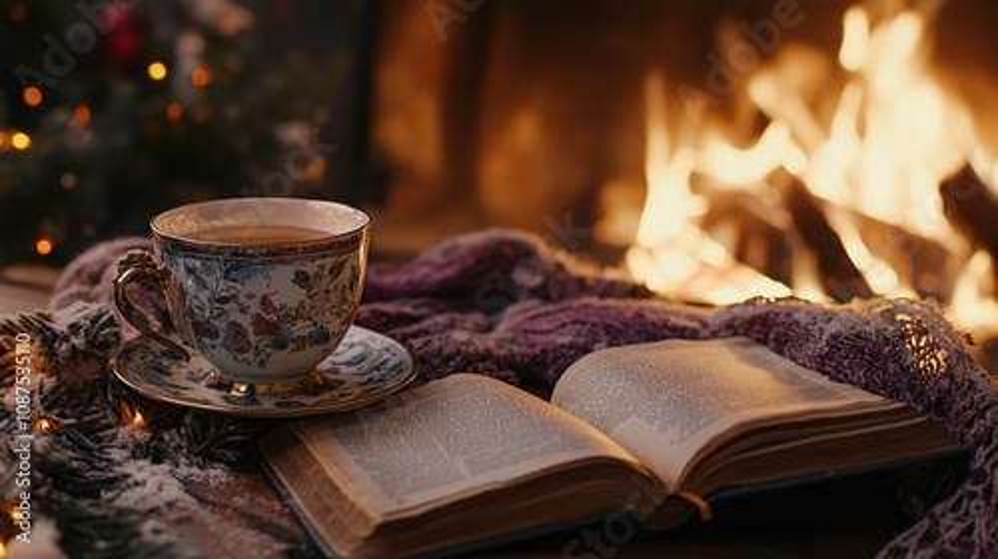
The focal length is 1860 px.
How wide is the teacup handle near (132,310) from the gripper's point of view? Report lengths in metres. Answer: 0.025 m
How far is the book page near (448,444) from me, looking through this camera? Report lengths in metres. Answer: 0.819 m
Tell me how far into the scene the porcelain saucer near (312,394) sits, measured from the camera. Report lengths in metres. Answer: 0.878 m
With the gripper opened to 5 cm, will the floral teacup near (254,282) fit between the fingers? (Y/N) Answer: N
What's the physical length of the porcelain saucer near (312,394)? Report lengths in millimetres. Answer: 140 mm
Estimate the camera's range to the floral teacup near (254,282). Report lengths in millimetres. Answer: 852 mm
